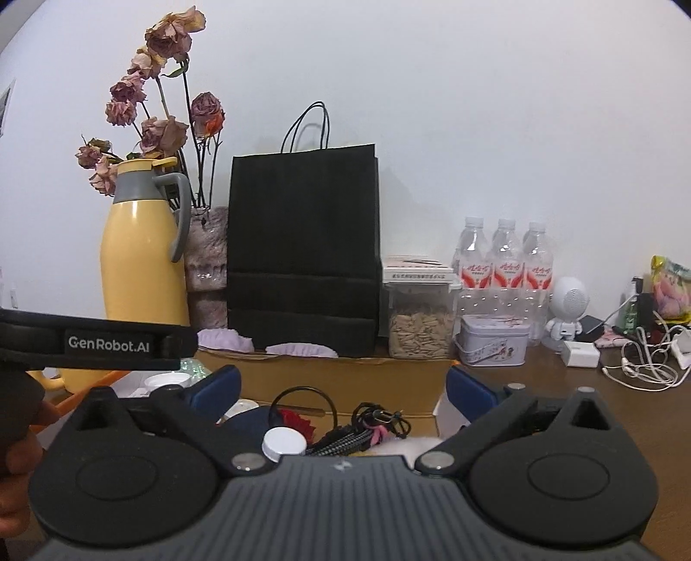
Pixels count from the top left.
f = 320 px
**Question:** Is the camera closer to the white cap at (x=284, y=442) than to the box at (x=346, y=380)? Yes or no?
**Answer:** yes

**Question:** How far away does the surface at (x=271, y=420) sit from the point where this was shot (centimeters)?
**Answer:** Approximately 21.7 cm.

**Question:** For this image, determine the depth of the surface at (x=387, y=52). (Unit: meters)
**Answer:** About 0.499 m from the camera.

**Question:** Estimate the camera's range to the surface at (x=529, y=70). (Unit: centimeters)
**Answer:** Maybe 45.4 cm.

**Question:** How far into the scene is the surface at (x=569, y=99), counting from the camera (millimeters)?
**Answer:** Close to 449 mm.

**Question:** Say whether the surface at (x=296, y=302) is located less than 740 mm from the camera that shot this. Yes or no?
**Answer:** yes

